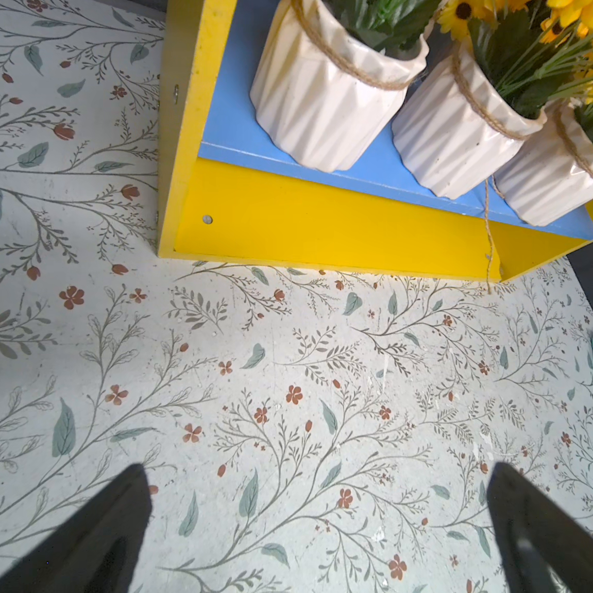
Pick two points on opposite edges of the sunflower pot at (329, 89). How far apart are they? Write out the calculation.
Real span ≈ 8.9 cm
Edges: (264, 47), (391, 117)
Span in pixels = √((391 - 264)² + (117 - 47)²) = 145 px
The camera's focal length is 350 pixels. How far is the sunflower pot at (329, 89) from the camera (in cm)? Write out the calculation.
Depth = focal length · real span / span in pixels = 350 · 8.9 / 145 = 21.5 cm
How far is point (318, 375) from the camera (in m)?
0.340
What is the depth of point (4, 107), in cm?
29.3
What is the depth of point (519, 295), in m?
0.560
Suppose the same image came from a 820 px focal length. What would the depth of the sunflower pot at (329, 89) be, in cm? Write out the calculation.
Depth = focal length · real span / span in pixels = 820 · 8.9 / 145 = 50.3 cm
